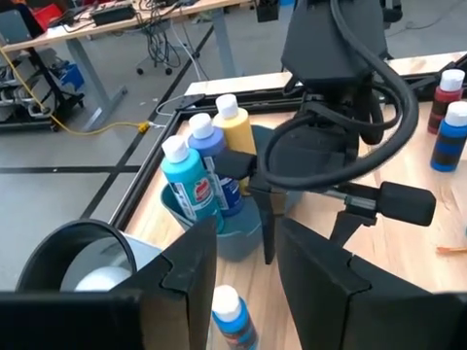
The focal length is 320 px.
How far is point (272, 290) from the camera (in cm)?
38.5
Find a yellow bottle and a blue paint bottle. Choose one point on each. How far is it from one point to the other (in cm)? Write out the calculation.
Yellow bottle: at (232, 121), depth ≈ 42.8 cm
Blue paint bottle: at (454, 129), depth ≈ 40.9 cm
Gap in the image plane ≈ 29.2 cm
Depth gap = 42.8 - 40.9 = 1.9 cm
Straight-line distance = sqrt(gap in the image plane^2 + depth gap^2) = sqrt(29.2^2 + 1.9^2) = 29.3 cm
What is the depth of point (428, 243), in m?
0.381
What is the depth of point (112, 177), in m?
2.122
